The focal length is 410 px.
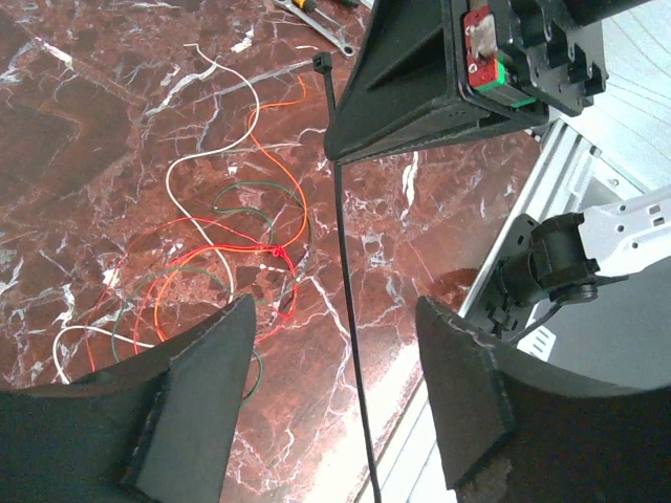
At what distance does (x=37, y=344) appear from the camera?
1.193 ft

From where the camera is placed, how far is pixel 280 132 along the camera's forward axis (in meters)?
0.50

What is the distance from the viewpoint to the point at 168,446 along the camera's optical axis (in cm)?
7.6

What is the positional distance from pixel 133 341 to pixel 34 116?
0.859 feet

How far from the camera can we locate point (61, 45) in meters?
0.46

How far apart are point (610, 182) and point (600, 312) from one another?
0.22 m

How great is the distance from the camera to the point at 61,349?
0.37m

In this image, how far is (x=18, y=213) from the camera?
393 millimetres

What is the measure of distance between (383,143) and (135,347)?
332 mm

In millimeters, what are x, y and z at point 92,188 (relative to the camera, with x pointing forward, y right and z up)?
(419, -251, 67)

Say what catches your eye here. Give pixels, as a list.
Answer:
- zip tie (346, 284)

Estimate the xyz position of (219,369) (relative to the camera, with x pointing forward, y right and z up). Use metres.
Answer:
(0.108, -0.031, -0.031)

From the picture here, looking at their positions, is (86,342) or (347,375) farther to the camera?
(347,375)

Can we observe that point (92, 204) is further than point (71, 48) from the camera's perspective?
No

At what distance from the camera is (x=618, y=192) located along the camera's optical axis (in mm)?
633

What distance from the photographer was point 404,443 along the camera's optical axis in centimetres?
42.5

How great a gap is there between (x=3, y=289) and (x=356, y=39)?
1.712ft

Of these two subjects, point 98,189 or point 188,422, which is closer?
point 188,422
